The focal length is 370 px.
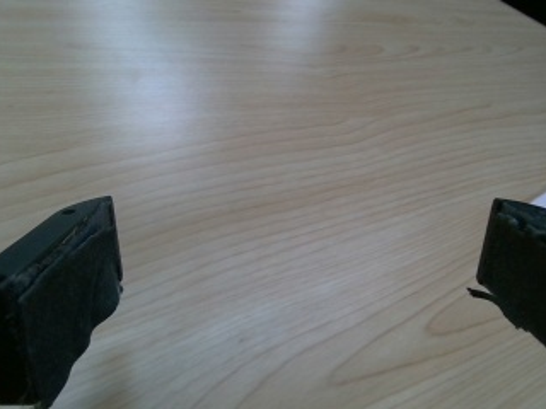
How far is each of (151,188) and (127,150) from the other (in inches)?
1.03

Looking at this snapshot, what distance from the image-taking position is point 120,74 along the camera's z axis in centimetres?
21.1

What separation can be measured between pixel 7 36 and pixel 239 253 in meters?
0.189

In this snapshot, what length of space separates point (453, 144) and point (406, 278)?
5.22 inches

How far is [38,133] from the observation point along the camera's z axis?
16.5cm

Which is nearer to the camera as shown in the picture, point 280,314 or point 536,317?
point 536,317

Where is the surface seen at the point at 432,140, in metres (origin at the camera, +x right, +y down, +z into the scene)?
(0.106, -0.043, 0.250)

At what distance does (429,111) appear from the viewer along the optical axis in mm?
278

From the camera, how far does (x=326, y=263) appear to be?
159 millimetres

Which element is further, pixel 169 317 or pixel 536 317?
pixel 169 317

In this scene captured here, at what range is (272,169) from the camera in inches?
7.49

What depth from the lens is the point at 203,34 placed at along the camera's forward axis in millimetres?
268

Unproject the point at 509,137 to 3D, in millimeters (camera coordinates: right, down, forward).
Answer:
(178, -51, 283)

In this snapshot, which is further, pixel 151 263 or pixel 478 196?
pixel 478 196

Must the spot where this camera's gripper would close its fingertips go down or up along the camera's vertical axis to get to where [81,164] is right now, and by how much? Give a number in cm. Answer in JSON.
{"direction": "up", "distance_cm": 2.0}

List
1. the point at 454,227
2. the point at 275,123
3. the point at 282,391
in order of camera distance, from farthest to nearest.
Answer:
the point at 275,123 → the point at 454,227 → the point at 282,391

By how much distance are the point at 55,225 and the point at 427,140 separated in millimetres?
234

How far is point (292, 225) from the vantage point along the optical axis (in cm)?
16.8

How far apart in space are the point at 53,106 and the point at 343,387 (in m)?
0.181

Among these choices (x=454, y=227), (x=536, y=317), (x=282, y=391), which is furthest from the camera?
(x=454, y=227)

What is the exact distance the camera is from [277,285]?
0.146 metres

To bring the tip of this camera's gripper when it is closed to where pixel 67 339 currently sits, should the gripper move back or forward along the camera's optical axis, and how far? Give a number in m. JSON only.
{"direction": "back", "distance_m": 0.044}

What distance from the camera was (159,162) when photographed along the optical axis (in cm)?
17.3

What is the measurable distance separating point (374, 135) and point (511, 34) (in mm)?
387

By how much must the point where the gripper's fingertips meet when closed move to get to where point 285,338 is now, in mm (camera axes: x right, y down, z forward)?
(-2, 46, 20)

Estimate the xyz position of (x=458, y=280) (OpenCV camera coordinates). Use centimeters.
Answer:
(8.5, 3.5, 17.3)

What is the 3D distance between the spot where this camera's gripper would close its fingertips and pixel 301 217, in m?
0.062
